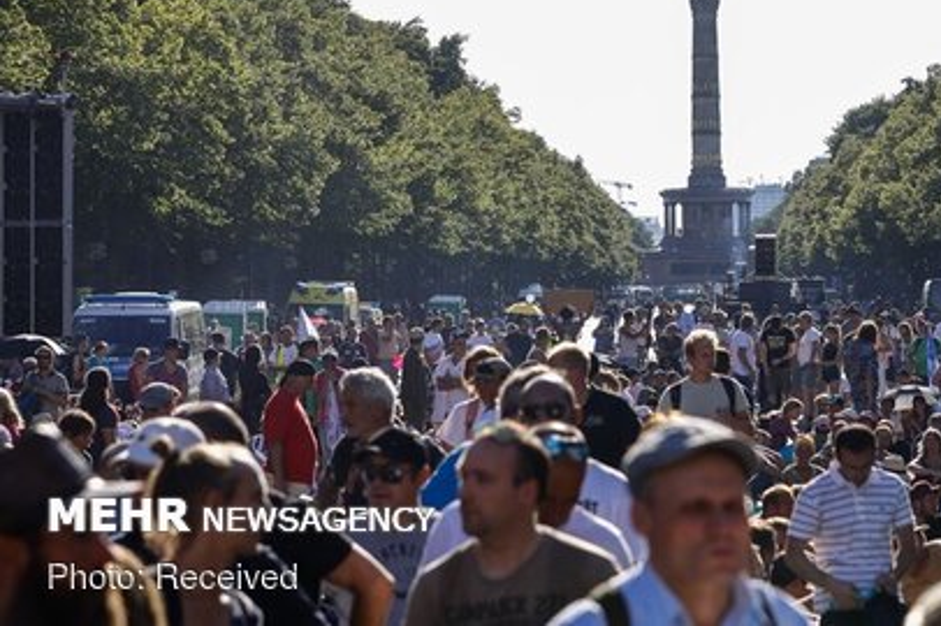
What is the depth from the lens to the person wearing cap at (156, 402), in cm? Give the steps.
Edge pixels: (136, 401), (180, 401)
True size across the view ≈ 21.3 cm
Size in pixels = 180 − 136 = 44 px
Focal length ≈ 3650 px
Depth = focal length × true size ÷ size in pixels = 3650 × 21.3 ÷ 44 = 1766.9 cm
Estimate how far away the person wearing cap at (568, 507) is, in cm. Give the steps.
Edge pixels: (555, 422), (620, 567)
True size across the view ≈ 43.2 cm
Size in pixels = √((620 − 555)² + (567 − 422)²) = 159 px
Depth = focal length × true size ÷ size in pixels = 3650 × 43.2 ÷ 159 = 991.7 cm
